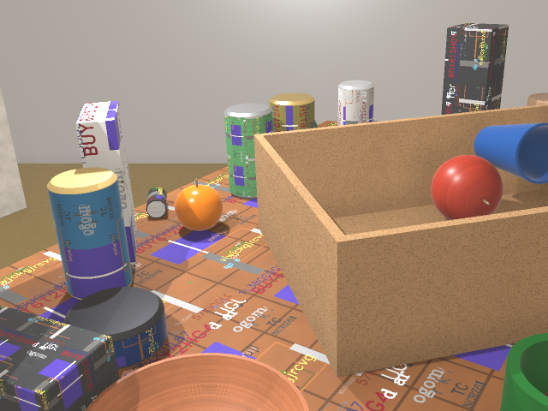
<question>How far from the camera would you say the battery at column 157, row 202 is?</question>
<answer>Around 0.779m.</answer>
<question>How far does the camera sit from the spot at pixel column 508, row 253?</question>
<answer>Around 0.473m.</answer>
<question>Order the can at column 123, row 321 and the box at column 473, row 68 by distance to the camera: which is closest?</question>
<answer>The can.</answer>
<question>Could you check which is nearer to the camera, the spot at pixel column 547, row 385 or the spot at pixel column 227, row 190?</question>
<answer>The spot at pixel column 547, row 385.</answer>
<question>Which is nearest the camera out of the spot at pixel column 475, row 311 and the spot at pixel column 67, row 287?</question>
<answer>The spot at pixel column 475, row 311.</answer>
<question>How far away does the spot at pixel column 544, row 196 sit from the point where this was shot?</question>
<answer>Around 0.795m.</answer>
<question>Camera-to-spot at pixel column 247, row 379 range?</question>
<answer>Around 0.435m.</answer>
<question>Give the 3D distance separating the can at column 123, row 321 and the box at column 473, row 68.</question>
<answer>Around 0.656m.</answer>
